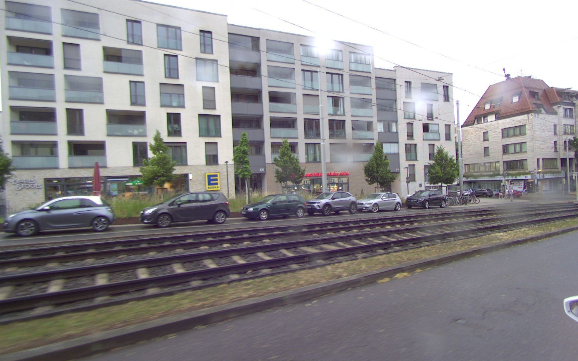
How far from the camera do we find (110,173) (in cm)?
2808

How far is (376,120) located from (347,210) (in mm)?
23705

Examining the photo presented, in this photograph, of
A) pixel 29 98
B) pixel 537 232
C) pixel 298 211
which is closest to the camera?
pixel 537 232

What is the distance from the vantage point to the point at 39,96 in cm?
2584

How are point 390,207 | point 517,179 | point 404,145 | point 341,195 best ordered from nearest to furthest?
point 341,195 < point 390,207 < point 404,145 < point 517,179

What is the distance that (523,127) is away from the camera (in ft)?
184

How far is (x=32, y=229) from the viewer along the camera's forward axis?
1131cm

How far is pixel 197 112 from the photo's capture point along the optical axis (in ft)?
102

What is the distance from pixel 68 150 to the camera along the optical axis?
2672 centimetres

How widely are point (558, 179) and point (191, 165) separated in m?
59.7

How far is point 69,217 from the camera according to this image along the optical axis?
11.9 metres

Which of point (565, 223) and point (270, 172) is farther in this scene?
point (270, 172)

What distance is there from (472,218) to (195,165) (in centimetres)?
2537

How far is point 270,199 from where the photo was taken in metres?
17.0

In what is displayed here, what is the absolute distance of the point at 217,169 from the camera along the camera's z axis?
3166 centimetres

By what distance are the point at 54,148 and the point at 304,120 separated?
84.5 ft

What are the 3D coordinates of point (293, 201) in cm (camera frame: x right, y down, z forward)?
(12, 111, 1788)

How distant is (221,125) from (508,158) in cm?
6162

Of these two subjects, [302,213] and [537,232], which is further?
[302,213]

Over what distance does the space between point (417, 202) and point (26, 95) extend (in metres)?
35.0

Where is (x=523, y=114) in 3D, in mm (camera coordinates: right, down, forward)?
(43863, -12281, 55827)

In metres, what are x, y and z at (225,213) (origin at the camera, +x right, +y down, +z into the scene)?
(-3.44, 1.55, 15.40)

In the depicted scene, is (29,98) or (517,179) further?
(517,179)
